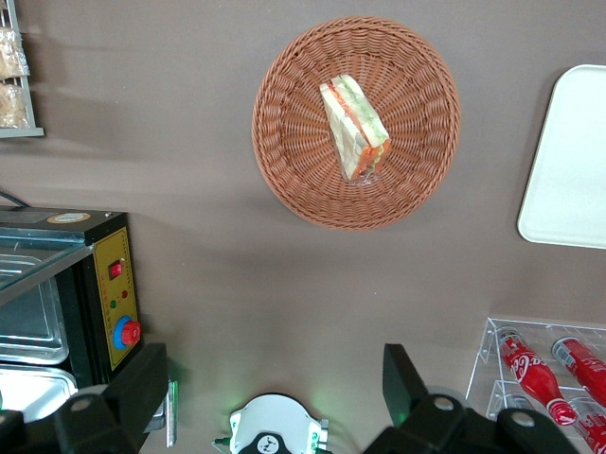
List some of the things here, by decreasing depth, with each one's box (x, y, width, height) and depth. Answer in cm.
- clear plastic bin: [466, 318, 140, 136], 68.2 cm
- silver metal tray: [0, 365, 77, 58], 62.5 cm
- white rectangular tray: [518, 65, 88, 184], 57.6 cm
- black toaster oven: [0, 206, 142, 214], 56.9 cm
- red soda bottle: [552, 337, 54, 69], 55.8 cm
- red soda bottle: [497, 326, 80, 100], 54.4 cm
- round wicker basket: [252, 16, 208, 215], 53.8 cm
- wrapped sandwich: [320, 75, 70, 108], 44.8 cm

